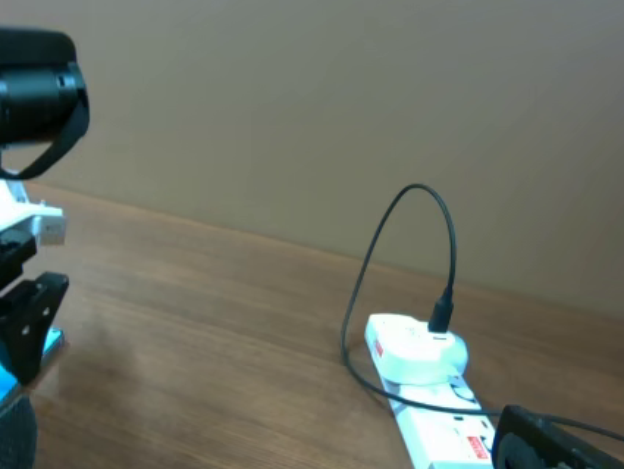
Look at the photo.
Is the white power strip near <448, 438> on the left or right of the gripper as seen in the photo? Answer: Right
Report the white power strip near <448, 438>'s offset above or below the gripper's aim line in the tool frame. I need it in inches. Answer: 7.1 inches down
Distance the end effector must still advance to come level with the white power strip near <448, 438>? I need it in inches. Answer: 6.8 inches
